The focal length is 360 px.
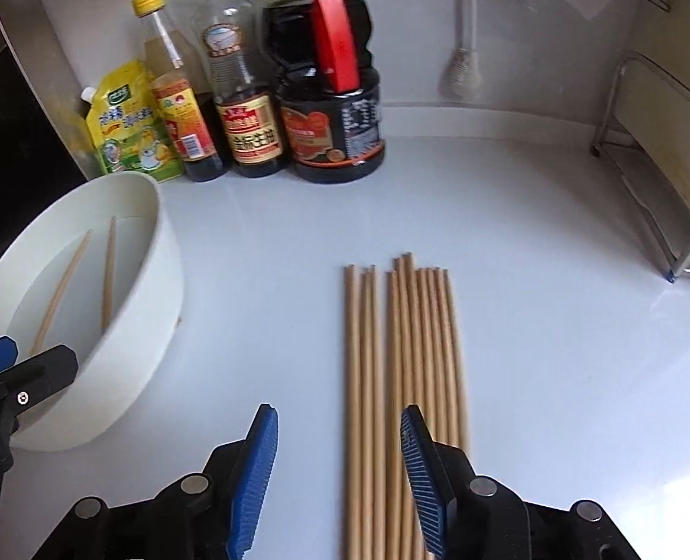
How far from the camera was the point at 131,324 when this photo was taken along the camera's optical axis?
20.2 centimetres

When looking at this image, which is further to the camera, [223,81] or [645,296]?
[223,81]

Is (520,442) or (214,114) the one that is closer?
(520,442)

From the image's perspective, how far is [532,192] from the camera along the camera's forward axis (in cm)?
33.3

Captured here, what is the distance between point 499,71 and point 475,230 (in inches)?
8.27

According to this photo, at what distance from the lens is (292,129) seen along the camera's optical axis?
32.8 cm

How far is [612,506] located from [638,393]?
0.290 ft

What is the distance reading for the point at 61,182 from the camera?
37.3 centimetres

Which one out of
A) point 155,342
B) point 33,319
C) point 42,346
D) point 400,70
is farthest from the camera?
point 400,70

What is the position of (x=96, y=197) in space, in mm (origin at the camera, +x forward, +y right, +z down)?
(330, -273, -103)

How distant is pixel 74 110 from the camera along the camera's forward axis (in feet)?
1.118

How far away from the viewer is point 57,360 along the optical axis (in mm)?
117

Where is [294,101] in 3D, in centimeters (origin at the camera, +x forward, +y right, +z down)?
(30.0, -4.5, -16.4)

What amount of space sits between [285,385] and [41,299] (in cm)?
30.8

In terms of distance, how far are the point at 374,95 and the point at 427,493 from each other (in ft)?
1.056

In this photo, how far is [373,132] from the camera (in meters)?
0.336

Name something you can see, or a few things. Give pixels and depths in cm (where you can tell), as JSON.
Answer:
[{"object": "metal rack", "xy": [680, 179]}, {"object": "round white basin", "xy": [159, 262], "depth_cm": 23.2}]

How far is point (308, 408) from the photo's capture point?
224 mm
